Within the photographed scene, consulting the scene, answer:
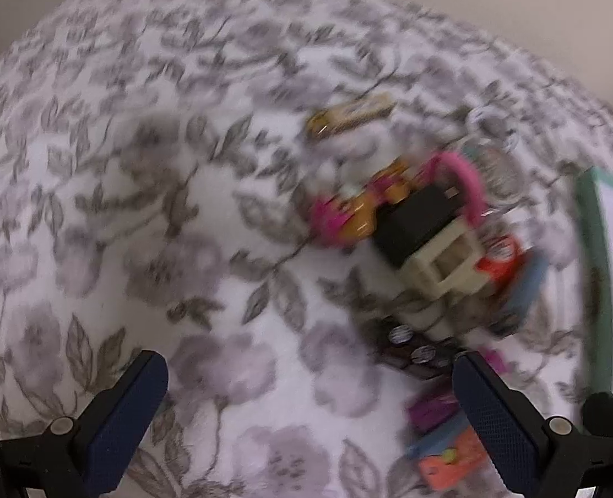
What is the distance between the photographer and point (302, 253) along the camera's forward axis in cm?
23.1

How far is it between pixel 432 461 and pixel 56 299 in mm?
283

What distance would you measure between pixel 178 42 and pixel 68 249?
26.8 cm

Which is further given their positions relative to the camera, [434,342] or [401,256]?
[401,256]

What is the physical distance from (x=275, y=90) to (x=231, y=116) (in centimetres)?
5.1

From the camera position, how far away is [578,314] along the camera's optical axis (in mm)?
225

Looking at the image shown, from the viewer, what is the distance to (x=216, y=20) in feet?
1.14

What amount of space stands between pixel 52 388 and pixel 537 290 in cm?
35.2

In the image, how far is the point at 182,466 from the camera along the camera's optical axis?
0.17 meters

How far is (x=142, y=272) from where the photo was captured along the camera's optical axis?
8.59 inches

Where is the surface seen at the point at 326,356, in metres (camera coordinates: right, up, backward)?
(0.012, -0.068, -0.206)

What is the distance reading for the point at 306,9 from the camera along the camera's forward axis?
0.36 metres

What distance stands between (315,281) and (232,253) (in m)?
0.06

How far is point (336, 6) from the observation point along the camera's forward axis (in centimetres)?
36.9

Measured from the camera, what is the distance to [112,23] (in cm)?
35.2

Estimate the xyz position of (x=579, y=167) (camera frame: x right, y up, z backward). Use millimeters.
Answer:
(320, 99, -293)

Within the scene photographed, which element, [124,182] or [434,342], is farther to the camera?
[124,182]

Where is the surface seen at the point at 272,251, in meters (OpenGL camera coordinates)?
(-0.023, -0.002, -0.231)

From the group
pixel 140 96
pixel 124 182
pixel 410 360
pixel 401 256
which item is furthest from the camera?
pixel 140 96

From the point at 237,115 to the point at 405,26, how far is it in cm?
27.0

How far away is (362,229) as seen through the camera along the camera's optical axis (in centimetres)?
20.6

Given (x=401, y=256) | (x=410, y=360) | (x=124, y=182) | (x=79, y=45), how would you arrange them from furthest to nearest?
(x=79, y=45), (x=124, y=182), (x=401, y=256), (x=410, y=360)

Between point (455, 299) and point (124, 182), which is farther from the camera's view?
point (124, 182)
